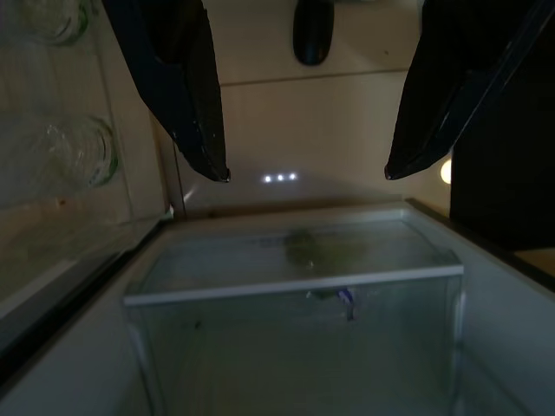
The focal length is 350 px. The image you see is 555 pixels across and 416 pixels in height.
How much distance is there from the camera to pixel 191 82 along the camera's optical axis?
0.07 m

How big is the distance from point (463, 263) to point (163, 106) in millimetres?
448

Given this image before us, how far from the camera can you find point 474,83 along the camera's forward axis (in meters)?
0.07

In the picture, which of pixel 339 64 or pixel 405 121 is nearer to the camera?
pixel 405 121

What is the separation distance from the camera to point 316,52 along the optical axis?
661 millimetres

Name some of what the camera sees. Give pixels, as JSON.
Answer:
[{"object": "crisper drawer", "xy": [295, 286]}]

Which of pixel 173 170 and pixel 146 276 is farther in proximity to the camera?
pixel 173 170

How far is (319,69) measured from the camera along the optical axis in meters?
0.70

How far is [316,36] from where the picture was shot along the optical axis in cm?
64.6

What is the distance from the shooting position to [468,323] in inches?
16.94

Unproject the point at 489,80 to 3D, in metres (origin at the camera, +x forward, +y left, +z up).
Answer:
(0.067, -0.040, 0.024)

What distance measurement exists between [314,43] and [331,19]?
0.171 feet

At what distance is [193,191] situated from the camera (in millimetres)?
670

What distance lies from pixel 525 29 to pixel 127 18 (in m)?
0.07

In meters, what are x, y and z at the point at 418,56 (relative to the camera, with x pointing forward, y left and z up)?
(0.087, -0.035, 0.037)

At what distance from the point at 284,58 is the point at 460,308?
52.9 centimetres

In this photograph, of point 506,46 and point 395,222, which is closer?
point 506,46

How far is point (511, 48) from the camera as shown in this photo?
0.06 m
